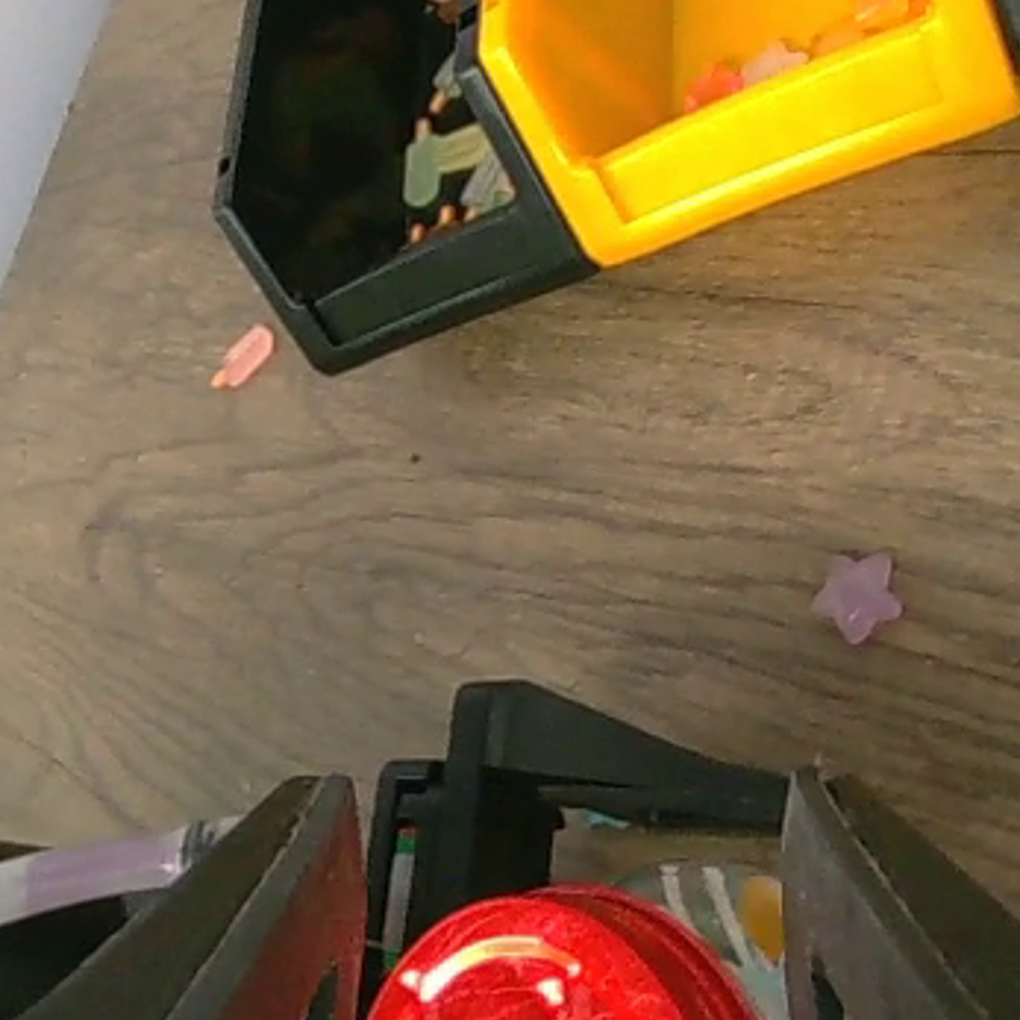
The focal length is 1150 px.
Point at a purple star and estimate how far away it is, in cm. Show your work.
Position in the image: (859, 598)
Edge pixels: (853, 558), (859, 643)
Apparent size = √((859 − 853)² + (643 − 558)²) = 85 px
Real size ≈ 2.0 cm
Depth = focal length × real size ÷ apparent size = 1150 × 2.0 ÷ 85 = 27.1 cm
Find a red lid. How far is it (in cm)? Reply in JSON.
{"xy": [565, 1009], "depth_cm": 13.9}
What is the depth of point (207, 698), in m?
0.431
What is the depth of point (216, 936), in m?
0.067
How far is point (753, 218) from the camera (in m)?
0.331
